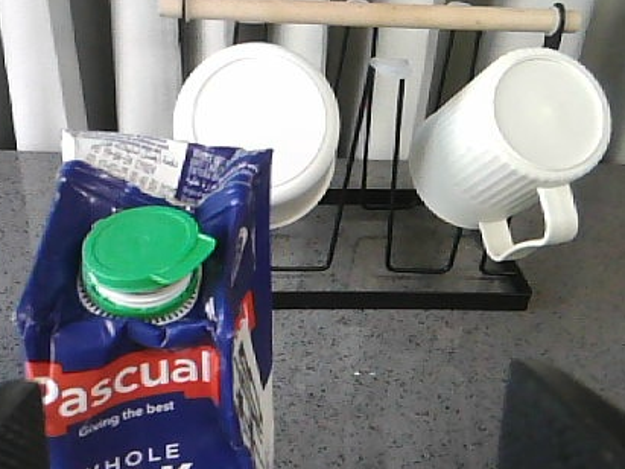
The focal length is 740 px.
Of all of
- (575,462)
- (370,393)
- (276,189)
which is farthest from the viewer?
(370,393)

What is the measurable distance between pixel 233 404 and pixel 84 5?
443 millimetres

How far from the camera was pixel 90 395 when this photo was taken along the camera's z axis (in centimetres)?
18.7

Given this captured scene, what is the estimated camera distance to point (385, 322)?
0.468m

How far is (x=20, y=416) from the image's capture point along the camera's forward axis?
9.4cm

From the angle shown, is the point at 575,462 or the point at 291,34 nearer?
the point at 575,462

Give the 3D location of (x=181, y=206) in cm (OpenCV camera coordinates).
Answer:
(-3.8, -0.8, 21.6)

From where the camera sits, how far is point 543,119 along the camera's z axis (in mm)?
389

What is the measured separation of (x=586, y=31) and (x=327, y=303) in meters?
0.322

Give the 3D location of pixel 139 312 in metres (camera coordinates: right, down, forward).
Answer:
(-0.044, 0.020, 0.187)

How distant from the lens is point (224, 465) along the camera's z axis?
8.17 inches

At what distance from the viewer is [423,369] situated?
43.7cm

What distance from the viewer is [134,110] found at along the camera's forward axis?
0.593m

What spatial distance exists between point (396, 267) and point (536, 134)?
0.155 metres

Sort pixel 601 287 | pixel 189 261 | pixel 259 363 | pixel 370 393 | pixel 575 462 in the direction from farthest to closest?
pixel 601 287 → pixel 370 393 → pixel 259 363 → pixel 189 261 → pixel 575 462

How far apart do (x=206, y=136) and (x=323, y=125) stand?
2.34 inches

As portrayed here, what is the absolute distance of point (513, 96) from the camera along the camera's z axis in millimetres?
389

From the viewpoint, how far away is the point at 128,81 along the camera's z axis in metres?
0.578

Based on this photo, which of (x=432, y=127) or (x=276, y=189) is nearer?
(x=276, y=189)

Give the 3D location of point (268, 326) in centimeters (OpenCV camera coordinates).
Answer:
(-1.4, 2.8, 23.0)

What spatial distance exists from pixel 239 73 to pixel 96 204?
0.190 metres

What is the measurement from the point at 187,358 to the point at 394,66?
250 mm

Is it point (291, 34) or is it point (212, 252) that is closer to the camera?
point (212, 252)
